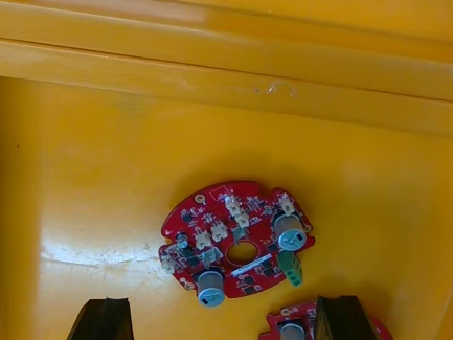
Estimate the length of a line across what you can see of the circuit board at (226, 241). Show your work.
Actual span ≈ 9.4 cm
Edges: (161, 263), (305, 215)
Span in pixels = √((305 − 161)² + (263 − 215)²) = 152 px
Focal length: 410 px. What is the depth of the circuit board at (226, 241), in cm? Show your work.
Depth = focal length × actual span ÷ span in pixels = 410 × 9.4 ÷ 152 = 25.4 cm
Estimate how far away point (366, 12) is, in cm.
22.0
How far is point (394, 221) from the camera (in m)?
0.257
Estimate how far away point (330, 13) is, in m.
0.220
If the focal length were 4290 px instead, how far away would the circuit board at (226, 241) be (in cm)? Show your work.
Depth = focal length × actual span ÷ span in pixels = 4290 × 9.4 ÷ 152 = 265.3 cm
